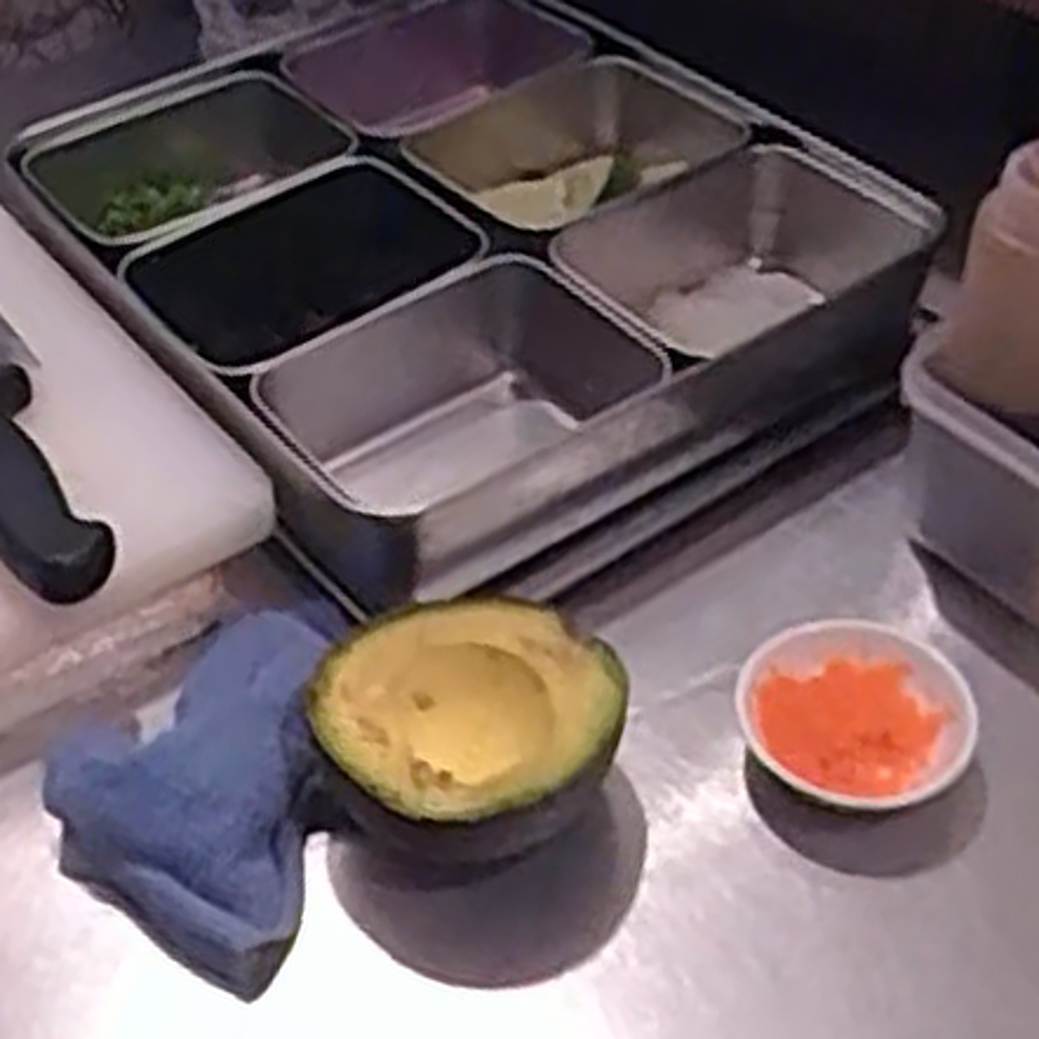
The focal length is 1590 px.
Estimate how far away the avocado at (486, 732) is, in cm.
51.1
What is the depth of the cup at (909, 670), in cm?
52.2
